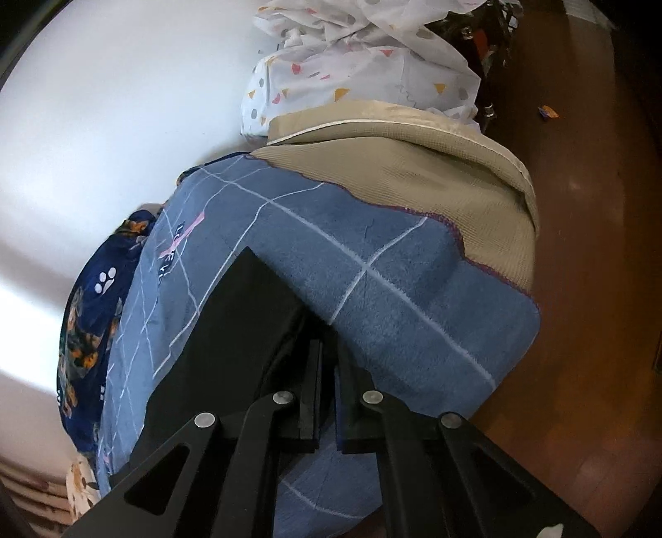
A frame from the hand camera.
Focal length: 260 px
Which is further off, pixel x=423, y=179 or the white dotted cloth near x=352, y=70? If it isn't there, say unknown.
I think the white dotted cloth near x=352, y=70.
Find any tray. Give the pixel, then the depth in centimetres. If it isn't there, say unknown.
unknown
